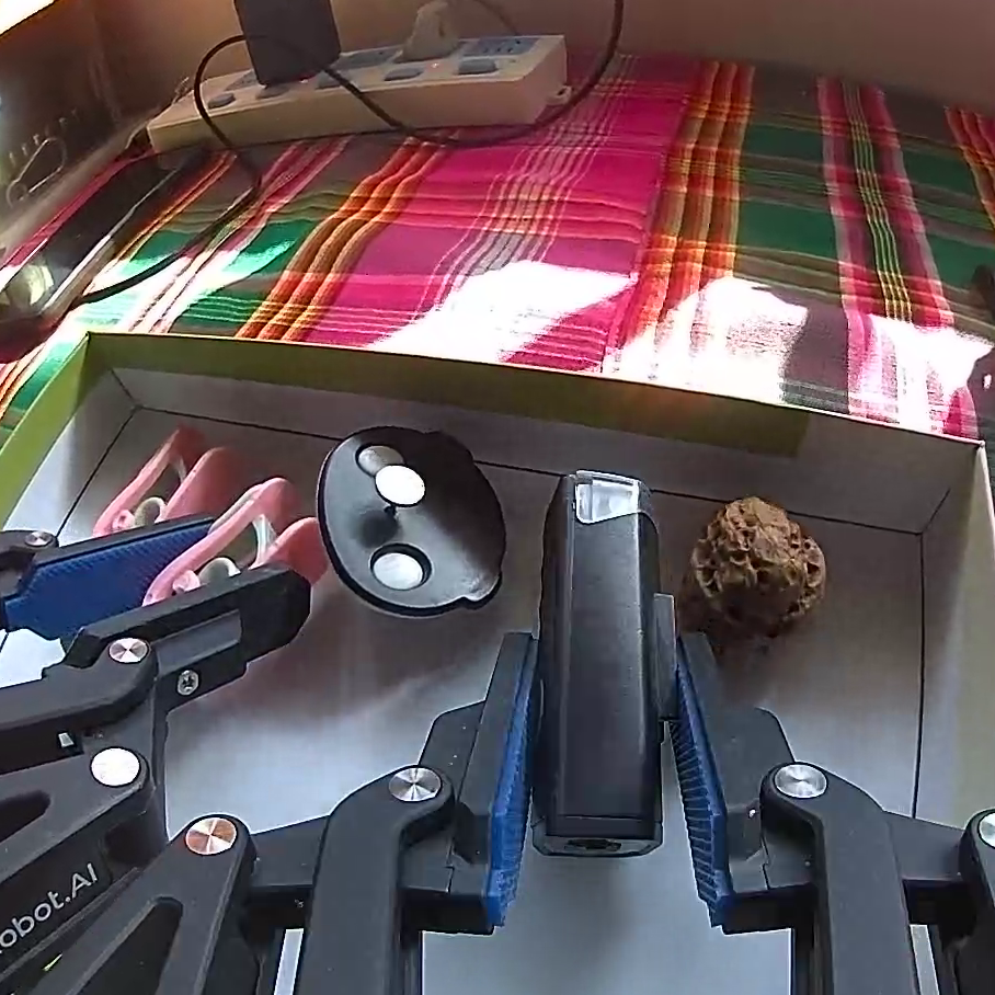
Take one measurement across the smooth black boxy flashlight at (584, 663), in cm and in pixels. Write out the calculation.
Physical size ≈ 2.1 cm
Edges: (536, 661), (668, 667)
Apparent size = √((668 − 536)² + (667 − 661)²) = 132 px
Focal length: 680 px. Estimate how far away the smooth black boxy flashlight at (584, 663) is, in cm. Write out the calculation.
Distance from the camera = focal length × physical size ÷ apparent size = 680 × 2.1 ÷ 132 = 10.8 cm
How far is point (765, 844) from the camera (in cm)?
7.2
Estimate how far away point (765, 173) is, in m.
0.253
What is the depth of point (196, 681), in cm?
10.1
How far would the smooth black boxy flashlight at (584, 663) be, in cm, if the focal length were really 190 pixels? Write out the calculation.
Distance from the camera = focal length × physical size ÷ apparent size = 190 × 2.1 ÷ 132 = 3.0 cm
